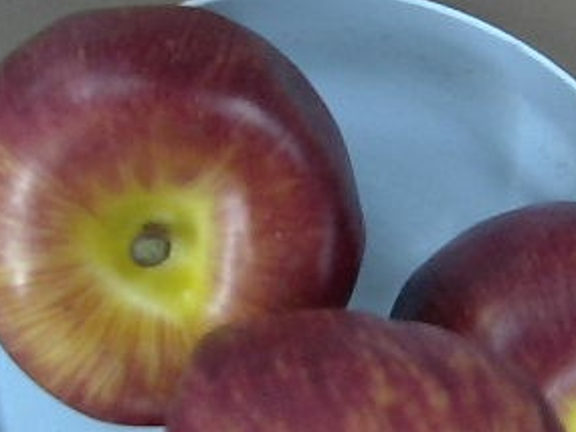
Comparing how far pixel [378, 196] and pixel [154, 210] are from the camera, the nearer is pixel [154, 210].
Comparing pixel [570, 172] and pixel [227, 194], the more distant object is pixel [570, 172].
Comparing pixel [184, 384] and pixel [77, 186], the more distant object is pixel [77, 186].
Pixel [324, 217] sits 15.9 cm from the camera.
Straight-line distance, pixel [77, 186] to pixel [570, 172]: 11.9 cm.
